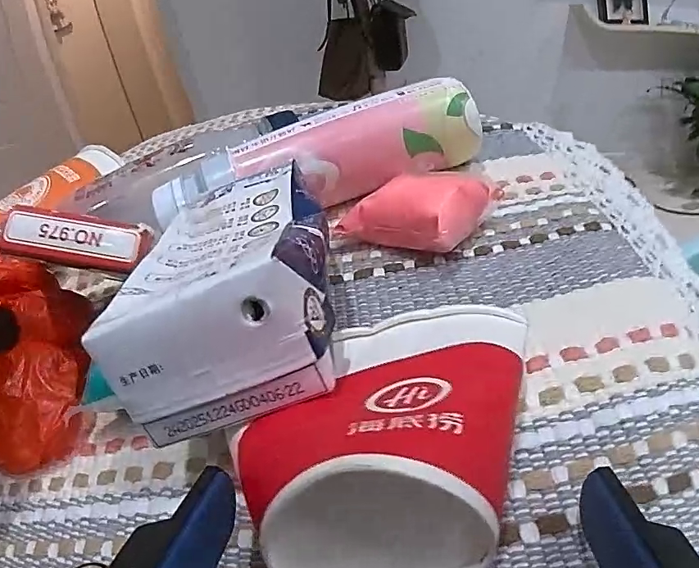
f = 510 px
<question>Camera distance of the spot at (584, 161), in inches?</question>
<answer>10.2 in.</answer>
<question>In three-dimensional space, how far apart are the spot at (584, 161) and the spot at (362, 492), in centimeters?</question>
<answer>24.1 cm.</answer>
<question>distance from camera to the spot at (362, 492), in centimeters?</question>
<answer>8.9 cm.</answer>
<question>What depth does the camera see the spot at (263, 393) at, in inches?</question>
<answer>4.7 in.</answer>
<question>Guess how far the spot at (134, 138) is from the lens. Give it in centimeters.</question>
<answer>309.5 cm.</answer>
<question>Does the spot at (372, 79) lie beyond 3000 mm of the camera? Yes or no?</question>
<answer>No.</answer>
